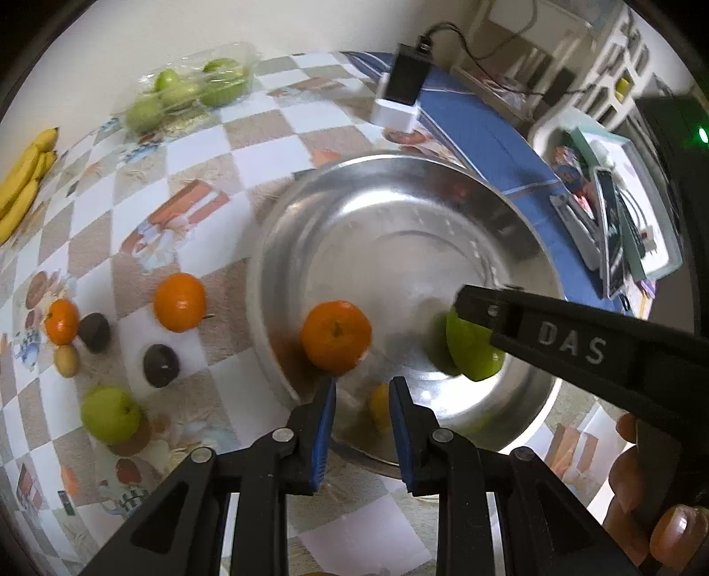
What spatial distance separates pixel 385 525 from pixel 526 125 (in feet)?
2.016

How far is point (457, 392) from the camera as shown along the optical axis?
0.573ft

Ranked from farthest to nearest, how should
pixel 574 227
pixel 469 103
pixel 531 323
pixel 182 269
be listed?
pixel 469 103 > pixel 574 227 > pixel 182 269 > pixel 531 323

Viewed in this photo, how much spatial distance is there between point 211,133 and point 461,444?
1.064 feet

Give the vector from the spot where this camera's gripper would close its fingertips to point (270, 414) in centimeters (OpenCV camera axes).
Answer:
(-5.4, 2.8, 2.0)

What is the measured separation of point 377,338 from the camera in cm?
17.7

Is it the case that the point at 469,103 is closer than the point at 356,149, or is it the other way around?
the point at 356,149

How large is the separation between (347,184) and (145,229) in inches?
6.77

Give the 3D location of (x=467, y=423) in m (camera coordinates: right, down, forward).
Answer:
(0.074, 0.076, 0.165)

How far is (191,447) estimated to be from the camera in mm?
133

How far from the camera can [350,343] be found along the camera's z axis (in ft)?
0.461

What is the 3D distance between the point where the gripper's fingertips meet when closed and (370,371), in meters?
0.039

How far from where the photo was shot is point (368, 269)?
0.190m

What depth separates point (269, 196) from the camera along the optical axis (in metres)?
0.195

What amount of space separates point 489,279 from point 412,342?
91 mm

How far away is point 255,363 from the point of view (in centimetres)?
15.8

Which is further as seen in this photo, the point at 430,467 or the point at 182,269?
the point at 182,269

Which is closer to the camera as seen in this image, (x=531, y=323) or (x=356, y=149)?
(x=531, y=323)

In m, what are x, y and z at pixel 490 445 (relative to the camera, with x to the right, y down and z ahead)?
(0.081, 0.083, 0.141)

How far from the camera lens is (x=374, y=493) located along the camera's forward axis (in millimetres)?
144

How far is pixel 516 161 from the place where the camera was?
11.21 inches

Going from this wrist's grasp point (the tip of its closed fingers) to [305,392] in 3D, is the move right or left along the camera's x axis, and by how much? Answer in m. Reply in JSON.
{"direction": "left", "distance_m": 0.028}

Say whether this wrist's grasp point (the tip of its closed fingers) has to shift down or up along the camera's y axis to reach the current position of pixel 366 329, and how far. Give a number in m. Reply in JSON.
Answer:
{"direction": "up", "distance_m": 0.025}

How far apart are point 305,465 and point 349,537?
4.70 inches

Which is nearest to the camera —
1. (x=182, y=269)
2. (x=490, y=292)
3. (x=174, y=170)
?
(x=490, y=292)

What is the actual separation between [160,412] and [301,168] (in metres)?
0.219

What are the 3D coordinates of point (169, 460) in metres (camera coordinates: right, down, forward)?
(-0.124, 0.097, 0.126)
